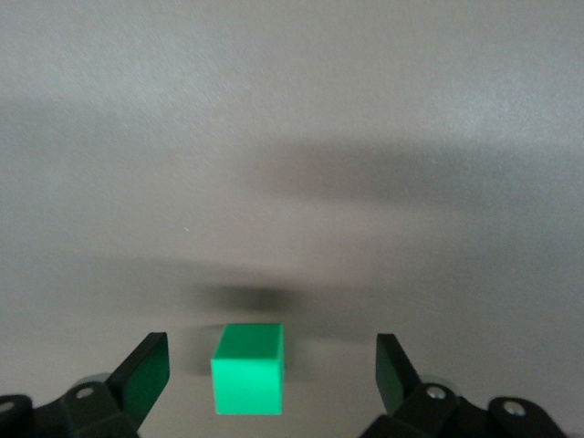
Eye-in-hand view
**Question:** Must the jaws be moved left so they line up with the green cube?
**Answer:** yes

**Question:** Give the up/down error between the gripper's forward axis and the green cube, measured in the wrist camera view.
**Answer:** 14 mm down

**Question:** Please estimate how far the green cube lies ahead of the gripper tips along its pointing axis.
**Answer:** 13 mm

